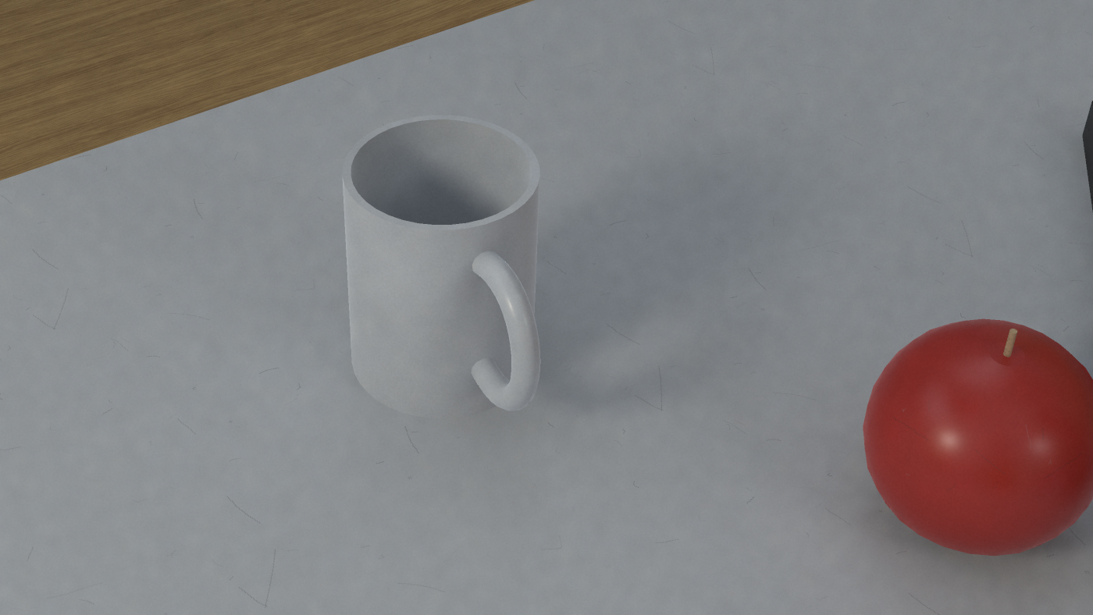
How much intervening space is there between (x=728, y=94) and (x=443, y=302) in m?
0.265

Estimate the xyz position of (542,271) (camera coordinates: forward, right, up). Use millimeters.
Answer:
(714, -2, 15)

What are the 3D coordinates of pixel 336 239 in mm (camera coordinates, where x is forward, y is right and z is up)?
(725, -88, 28)

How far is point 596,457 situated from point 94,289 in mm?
219

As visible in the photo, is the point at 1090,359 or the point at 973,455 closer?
the point at 973,455

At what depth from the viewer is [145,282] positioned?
0.699m

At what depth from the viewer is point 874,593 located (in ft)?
1.925

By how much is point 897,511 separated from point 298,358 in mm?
235

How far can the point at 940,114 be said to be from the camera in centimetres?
81.4

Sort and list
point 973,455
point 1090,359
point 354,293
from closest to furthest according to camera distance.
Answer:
point 973,455
point 354,293
point 1090,359

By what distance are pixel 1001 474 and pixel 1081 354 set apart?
0.151 m

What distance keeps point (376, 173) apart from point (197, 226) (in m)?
0.123

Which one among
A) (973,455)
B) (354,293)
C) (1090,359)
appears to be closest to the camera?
(973,455)

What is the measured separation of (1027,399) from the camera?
557 mm

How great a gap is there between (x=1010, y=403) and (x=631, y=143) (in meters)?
0.276

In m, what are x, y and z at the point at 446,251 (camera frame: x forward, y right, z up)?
(0.594, -0.034, 0.019)

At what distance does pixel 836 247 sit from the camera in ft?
2.404

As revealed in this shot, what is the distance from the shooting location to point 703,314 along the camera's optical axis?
0.696 m

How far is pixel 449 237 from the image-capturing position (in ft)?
1.936

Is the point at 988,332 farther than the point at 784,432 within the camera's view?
No

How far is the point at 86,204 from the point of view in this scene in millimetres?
737

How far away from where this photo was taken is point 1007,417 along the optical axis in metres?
0.554
